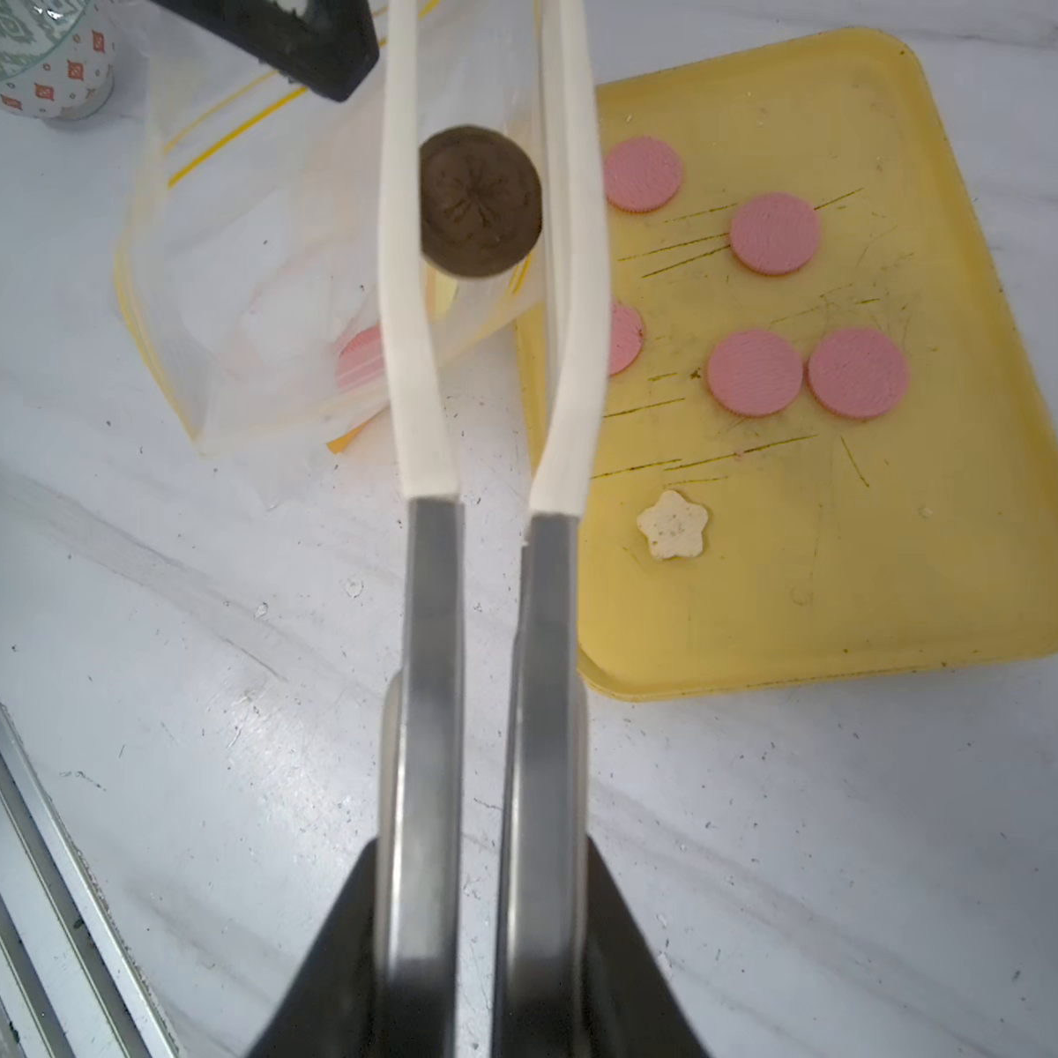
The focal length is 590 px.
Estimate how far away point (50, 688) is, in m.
0.303
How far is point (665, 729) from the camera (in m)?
0.257
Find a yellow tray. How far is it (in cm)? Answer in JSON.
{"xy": [899, 534], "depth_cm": 25.9}
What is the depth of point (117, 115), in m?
0.391
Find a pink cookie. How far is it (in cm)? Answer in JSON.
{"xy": [752, 372], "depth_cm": 28.2}
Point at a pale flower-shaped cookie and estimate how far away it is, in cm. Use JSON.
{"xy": [675, 519], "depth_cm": 27.1}
